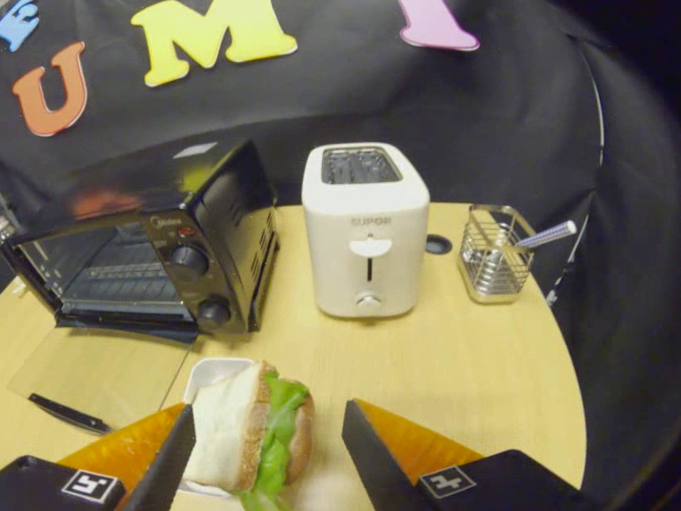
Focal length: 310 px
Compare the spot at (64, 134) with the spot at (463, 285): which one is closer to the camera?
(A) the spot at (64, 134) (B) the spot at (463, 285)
(B) the spot at (463, 285)
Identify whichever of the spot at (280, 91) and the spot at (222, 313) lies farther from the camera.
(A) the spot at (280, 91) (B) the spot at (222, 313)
(A) the spot at (280, 91)
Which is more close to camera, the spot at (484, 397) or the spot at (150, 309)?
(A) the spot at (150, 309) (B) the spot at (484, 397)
(B) the spot at (484, 397)
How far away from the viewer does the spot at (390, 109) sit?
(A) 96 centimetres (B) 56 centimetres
(B) 56 centimetres
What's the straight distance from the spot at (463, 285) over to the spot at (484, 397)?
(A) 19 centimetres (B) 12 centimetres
(A) 19 centimetres
